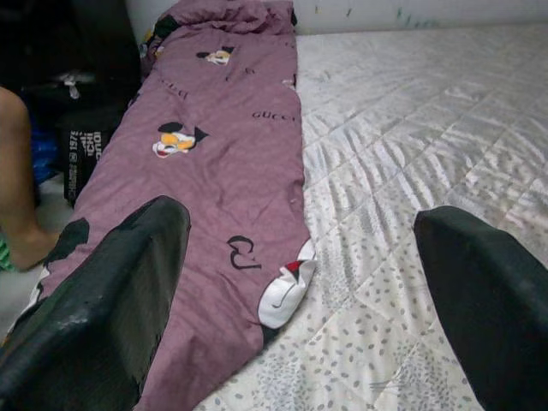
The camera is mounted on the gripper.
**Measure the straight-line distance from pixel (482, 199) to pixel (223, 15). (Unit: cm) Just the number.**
102.1

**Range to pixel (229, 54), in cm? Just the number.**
106.9

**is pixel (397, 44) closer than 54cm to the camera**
No

